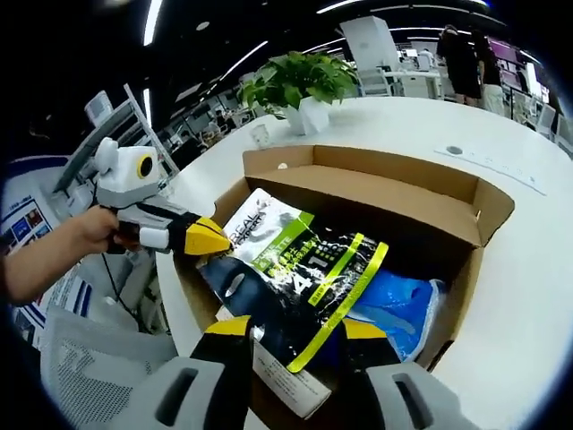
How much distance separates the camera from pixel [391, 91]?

Approximately 2066 millimeters

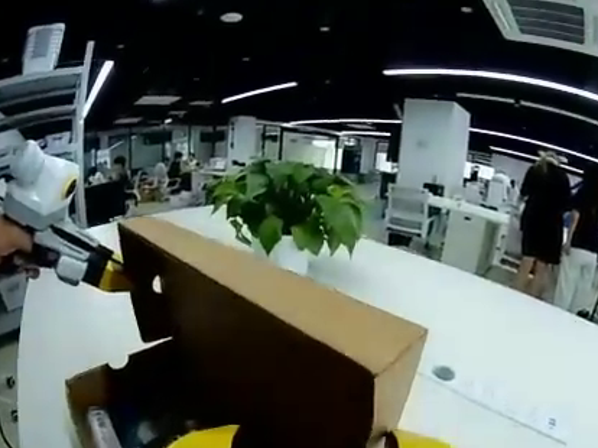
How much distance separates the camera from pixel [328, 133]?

Approximately 6128 millimeters

